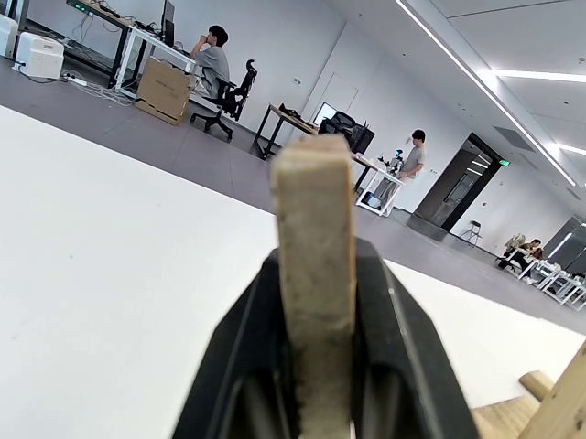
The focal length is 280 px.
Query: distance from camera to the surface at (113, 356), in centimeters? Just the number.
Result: 16.9
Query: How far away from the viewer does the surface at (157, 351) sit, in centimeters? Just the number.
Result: 18.5
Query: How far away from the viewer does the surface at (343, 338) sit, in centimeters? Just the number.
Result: 6.1
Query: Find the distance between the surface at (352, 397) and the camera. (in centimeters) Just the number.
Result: 6.4
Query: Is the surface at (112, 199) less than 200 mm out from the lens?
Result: no
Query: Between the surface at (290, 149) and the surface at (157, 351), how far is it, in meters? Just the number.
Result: 0.184
